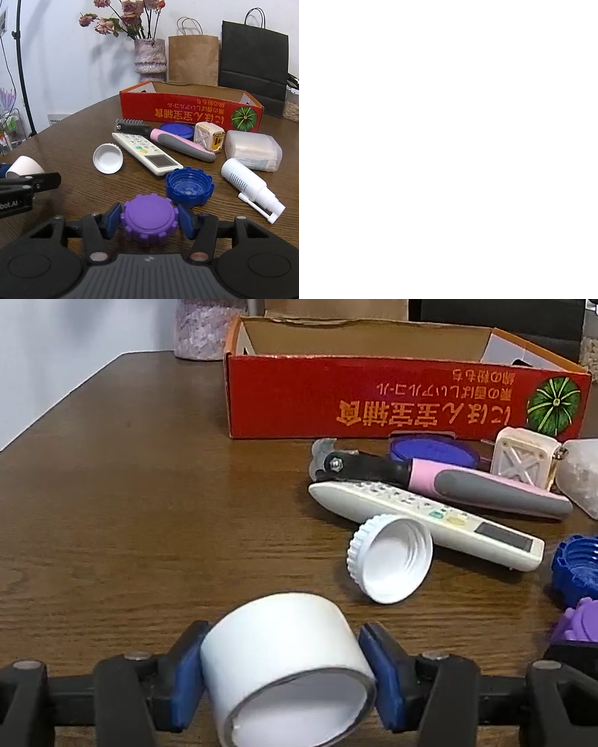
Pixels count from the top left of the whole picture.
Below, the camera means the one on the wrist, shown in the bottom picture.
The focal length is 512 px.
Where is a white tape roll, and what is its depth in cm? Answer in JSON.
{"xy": [285, 653], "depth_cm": 11.4}
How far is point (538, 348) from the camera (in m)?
0.491
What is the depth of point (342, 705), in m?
0.130
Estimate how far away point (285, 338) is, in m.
0.587
